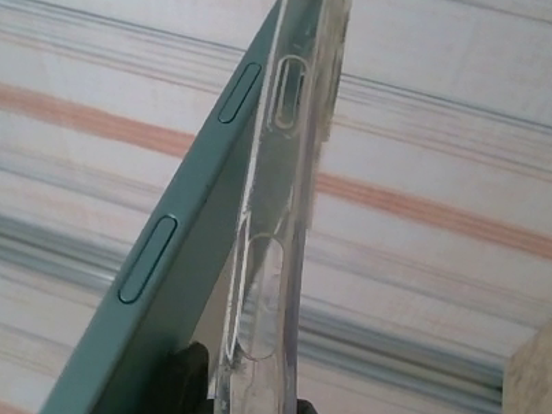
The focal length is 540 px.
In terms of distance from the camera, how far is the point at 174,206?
111 millimetres

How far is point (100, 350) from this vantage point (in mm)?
89

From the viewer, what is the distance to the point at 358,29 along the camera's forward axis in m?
0.46

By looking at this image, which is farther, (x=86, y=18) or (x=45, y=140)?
(x=45, y=140)

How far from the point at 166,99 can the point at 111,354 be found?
1.683 ft

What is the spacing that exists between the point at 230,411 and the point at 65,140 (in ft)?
2.14

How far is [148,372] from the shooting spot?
10.0 centimetres

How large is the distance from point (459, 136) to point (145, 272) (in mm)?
456

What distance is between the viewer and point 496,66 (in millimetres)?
450

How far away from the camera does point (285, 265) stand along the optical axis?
9.9 centimetres

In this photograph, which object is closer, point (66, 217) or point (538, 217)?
point (538, 217)

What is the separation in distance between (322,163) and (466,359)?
1.295 feet

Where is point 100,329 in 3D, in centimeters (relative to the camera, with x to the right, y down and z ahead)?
(-3.1, 2.2, 9.2)

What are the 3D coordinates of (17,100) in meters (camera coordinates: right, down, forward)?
(-0.312, -0.128, 0.643)

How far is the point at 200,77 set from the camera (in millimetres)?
541

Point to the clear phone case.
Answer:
[286,129]

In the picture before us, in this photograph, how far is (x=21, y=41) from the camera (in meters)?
0.57

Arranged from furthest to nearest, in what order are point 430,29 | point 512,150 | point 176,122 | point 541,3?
point 176,122 → point 512,150 → point 430,29 → point 541,3
